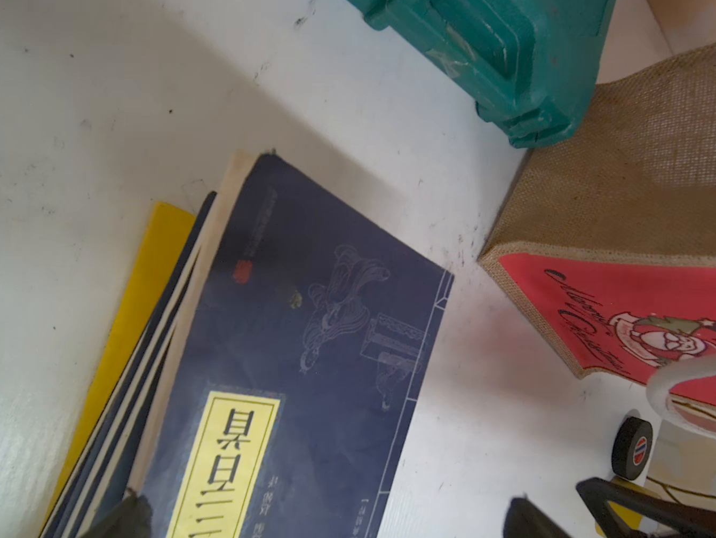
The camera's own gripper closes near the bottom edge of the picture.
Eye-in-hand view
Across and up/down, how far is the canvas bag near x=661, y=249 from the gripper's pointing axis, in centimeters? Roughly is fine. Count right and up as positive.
[+21, +2]
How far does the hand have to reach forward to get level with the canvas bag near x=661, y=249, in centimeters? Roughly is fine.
15
